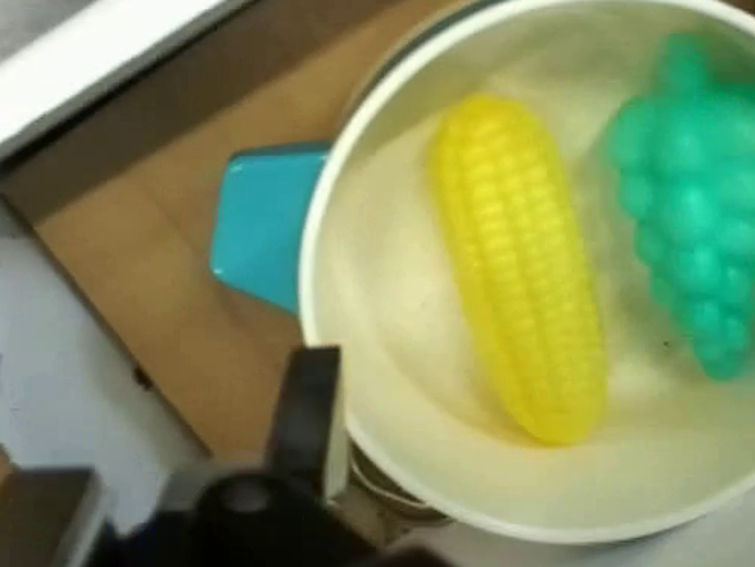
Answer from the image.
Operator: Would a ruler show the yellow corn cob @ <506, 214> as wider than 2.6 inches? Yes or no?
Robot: No
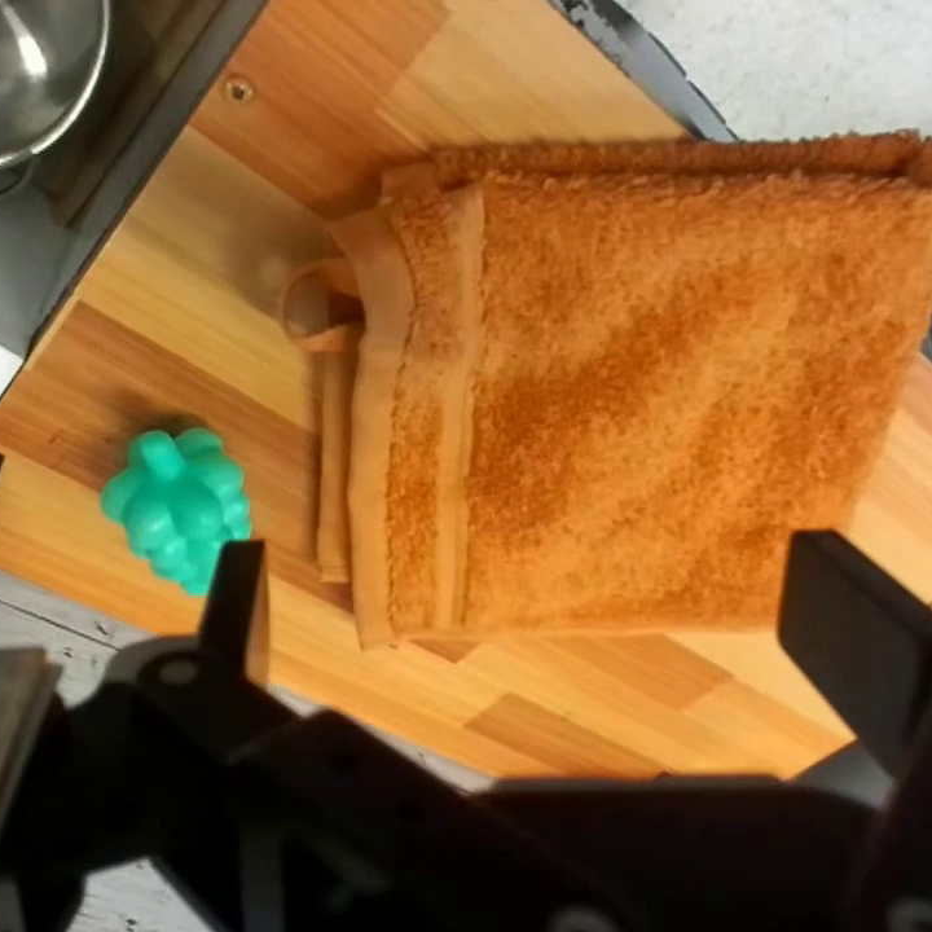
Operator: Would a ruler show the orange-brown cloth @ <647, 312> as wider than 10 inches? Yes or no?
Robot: No
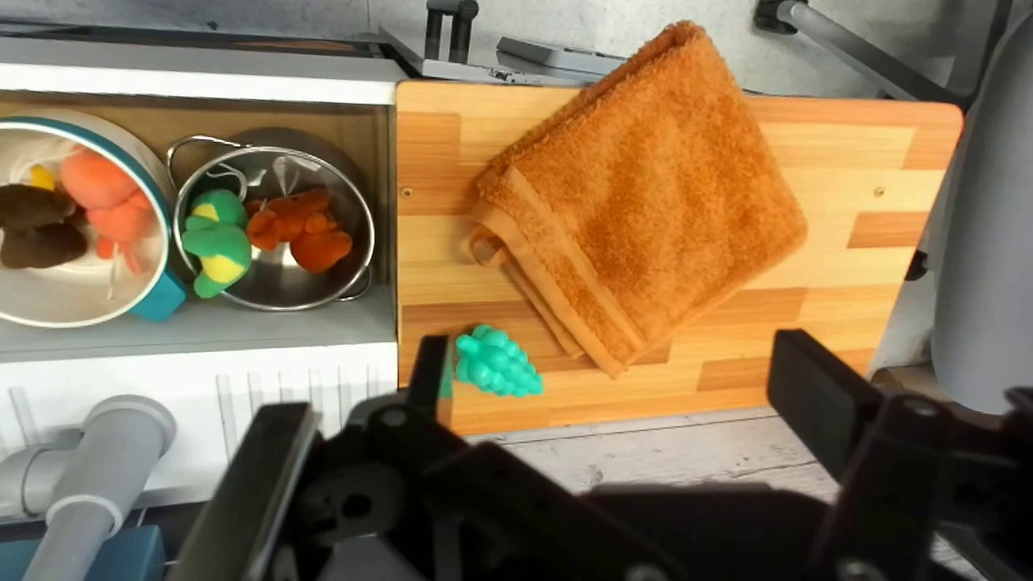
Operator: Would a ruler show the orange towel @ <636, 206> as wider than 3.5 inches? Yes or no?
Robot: Yes
